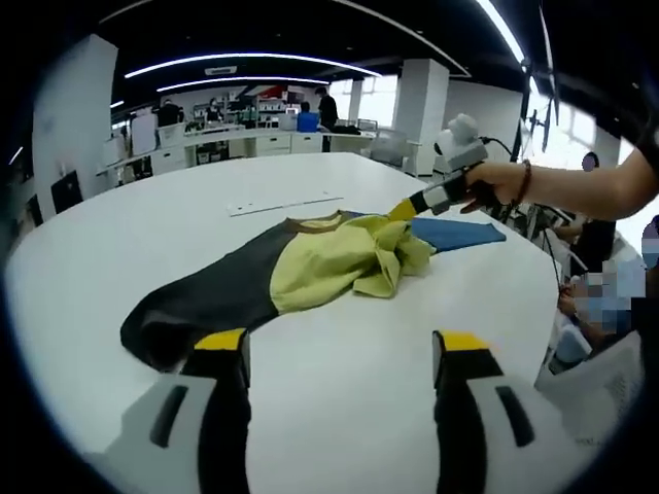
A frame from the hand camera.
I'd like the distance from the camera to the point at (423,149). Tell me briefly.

The camera sees the point at (423,149) at a depth of 386.2 cm.

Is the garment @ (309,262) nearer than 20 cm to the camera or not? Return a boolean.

false

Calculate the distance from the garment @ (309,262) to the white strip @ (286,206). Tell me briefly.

Measured point to point, the garment @ (309,262) and the white strip @ (286,206) are 24.3 cm apart.

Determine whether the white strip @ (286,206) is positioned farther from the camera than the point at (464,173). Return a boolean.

true

